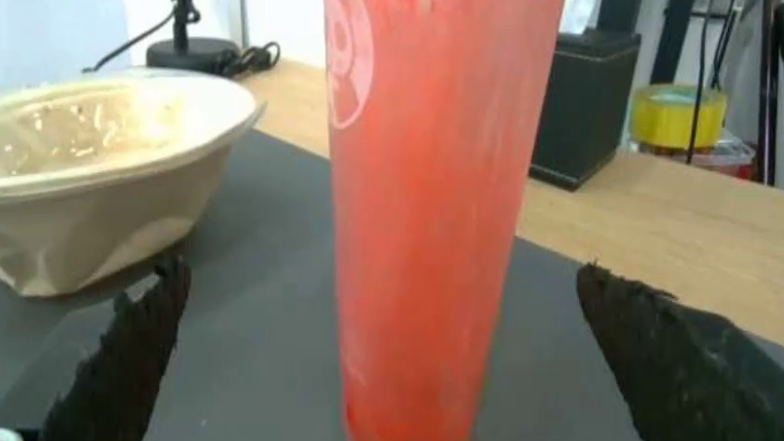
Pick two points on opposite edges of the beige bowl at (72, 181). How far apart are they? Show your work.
True span ≈ 12.9 cm
Edge pixels: (55, 86), (91, 281)
Span in the image = √((91 − 55)² + (281 − 86)²) = 198 px
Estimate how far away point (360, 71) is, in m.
0.129
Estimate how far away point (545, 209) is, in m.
0.396
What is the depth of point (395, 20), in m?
0.118
